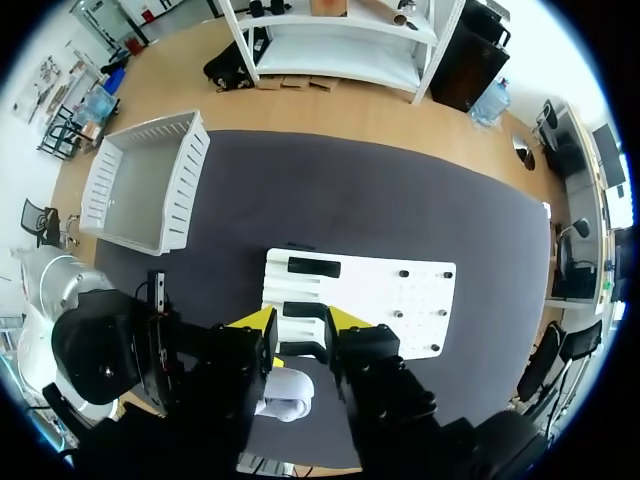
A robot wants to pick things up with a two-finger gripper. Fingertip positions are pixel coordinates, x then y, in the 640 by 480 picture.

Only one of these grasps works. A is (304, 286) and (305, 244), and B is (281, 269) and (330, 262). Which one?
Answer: A

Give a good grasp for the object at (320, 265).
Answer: [[312, 282], [315, 251]]

